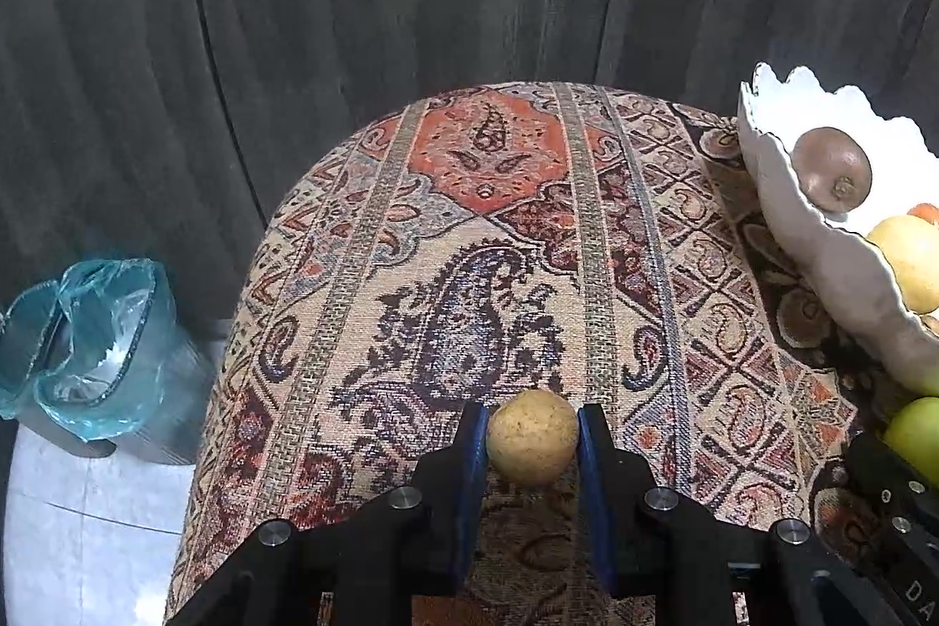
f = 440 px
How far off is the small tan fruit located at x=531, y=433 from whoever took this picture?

10.3 cm or so.

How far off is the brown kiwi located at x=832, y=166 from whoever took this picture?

20.8 cm or so.

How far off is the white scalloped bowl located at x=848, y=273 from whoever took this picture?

13.5 cm or so.

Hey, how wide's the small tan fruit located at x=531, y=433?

I'd put it at 2.3 cm.

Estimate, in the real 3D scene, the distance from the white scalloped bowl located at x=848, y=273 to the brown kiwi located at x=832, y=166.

About 11.7 cm.

